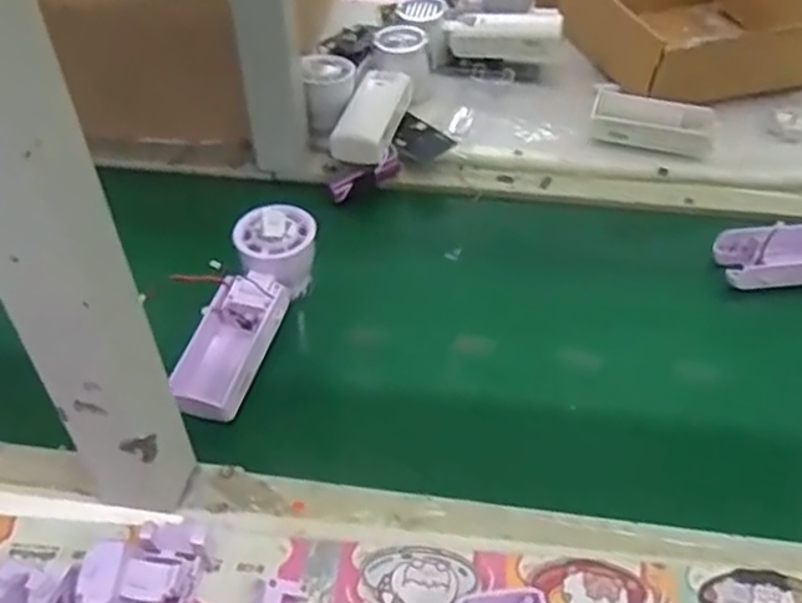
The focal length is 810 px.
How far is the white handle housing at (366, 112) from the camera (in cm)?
72.2
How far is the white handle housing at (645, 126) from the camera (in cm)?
72.7
